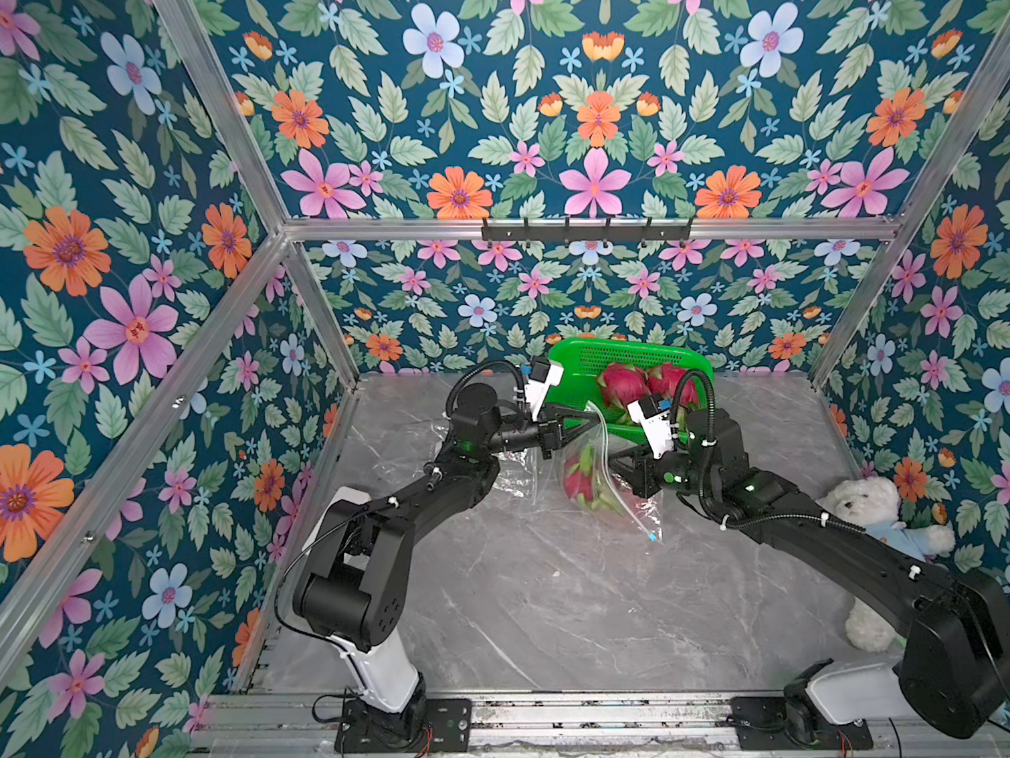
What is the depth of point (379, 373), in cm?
124.7
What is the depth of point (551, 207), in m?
0.934
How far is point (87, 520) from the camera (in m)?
0.548
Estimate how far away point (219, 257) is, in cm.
81.0
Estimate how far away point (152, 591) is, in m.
0.683
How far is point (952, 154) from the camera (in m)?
0.824
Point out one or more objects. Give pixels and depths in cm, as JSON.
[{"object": "aluminium front rail", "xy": [247, 746], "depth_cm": 74.1}, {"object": "black hook rail", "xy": [566, 234], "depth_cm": 92.9}]
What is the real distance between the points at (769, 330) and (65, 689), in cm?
132.5
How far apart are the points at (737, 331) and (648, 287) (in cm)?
25.8
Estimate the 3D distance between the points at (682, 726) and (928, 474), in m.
0.640
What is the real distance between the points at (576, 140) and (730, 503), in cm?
64.7
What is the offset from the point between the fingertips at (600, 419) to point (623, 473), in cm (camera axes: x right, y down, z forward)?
3.3, 8.3, -1.1
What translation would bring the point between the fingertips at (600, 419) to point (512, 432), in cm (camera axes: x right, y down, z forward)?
-13.6, 1.9, -3.6
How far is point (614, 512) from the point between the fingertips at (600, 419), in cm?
14.7
